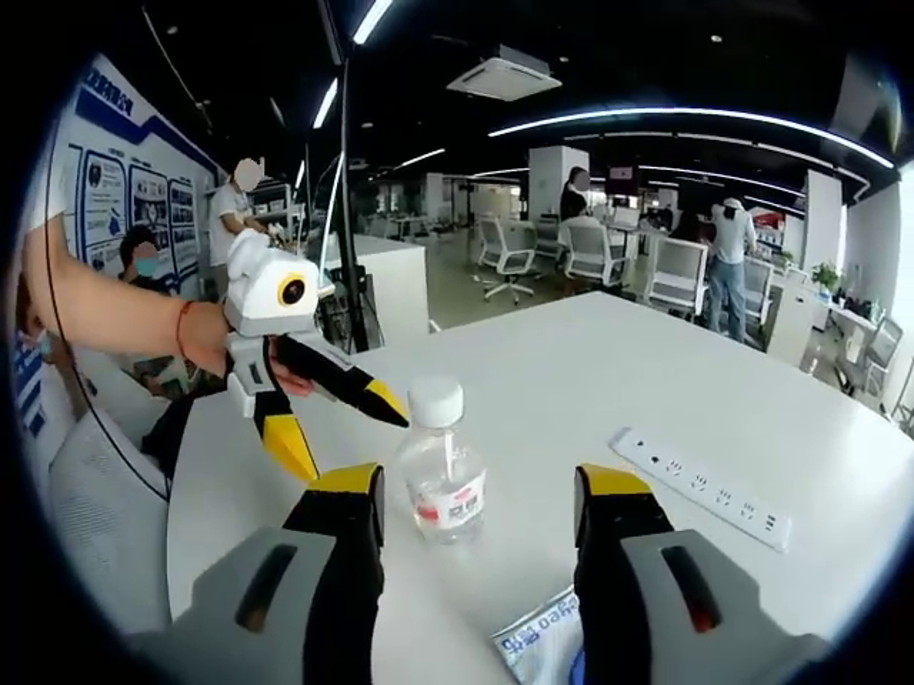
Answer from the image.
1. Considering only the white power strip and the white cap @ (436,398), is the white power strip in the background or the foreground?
the background
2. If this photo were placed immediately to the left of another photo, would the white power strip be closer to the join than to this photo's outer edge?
yes
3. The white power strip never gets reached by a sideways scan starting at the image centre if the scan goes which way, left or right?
left
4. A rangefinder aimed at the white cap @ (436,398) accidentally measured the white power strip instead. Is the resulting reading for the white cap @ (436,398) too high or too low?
too high
